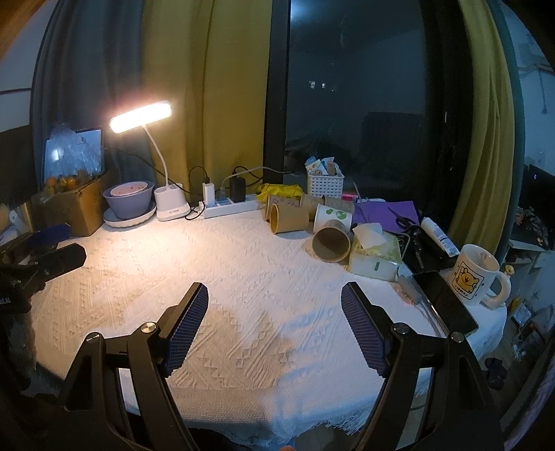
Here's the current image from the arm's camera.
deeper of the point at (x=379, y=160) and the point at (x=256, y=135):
point at (x=379, y=160)
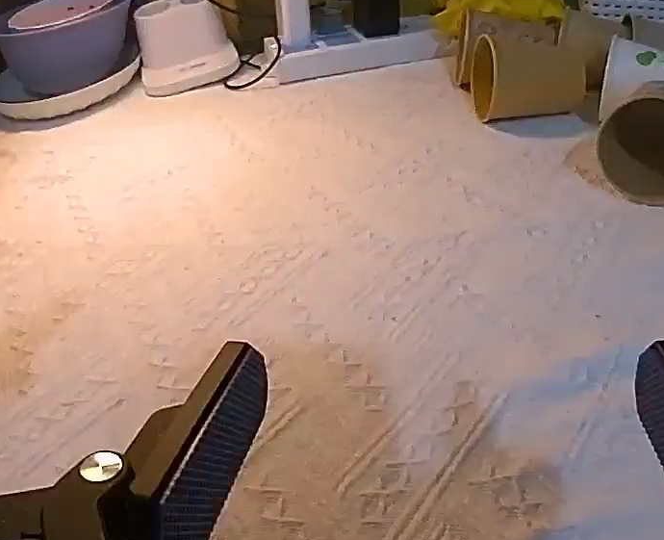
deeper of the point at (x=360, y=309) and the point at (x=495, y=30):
point at (x=495, y=30)
